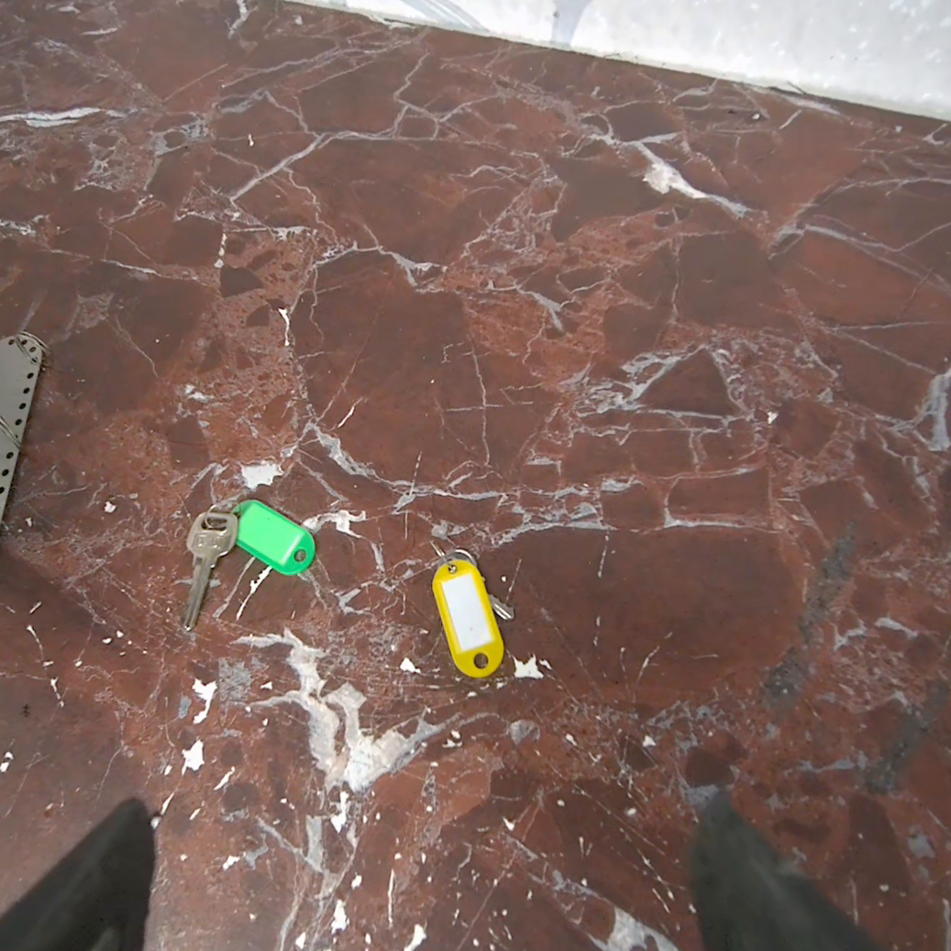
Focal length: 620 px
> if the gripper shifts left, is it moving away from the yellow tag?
Yes.
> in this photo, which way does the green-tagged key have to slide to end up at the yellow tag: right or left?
right
